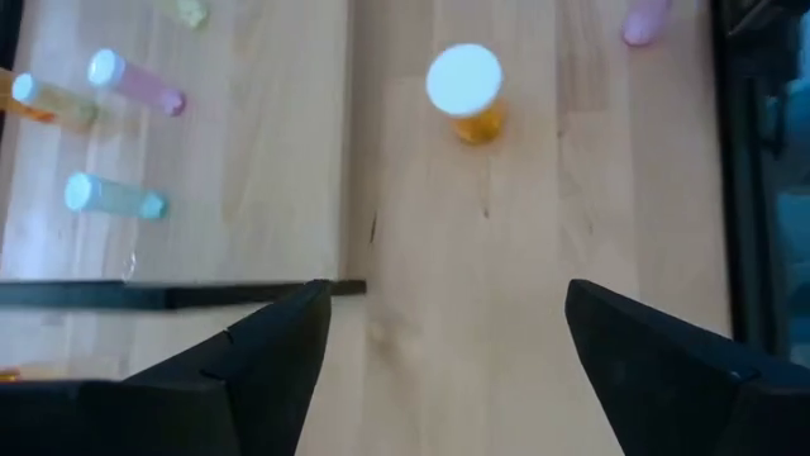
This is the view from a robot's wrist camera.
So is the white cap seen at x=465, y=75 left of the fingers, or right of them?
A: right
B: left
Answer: A
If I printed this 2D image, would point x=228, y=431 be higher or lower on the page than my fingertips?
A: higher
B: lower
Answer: B
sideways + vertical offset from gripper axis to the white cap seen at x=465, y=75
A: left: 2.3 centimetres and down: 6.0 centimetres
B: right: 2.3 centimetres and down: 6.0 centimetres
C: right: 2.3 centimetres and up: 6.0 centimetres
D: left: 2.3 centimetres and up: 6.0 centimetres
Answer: C
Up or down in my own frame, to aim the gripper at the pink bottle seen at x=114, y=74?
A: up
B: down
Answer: A
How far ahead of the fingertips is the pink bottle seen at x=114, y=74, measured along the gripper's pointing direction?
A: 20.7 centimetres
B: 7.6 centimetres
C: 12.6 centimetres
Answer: A
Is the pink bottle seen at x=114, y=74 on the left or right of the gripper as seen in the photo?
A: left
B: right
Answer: A
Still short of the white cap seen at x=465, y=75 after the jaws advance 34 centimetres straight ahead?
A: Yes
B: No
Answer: B
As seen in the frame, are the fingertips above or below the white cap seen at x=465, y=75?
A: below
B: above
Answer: A
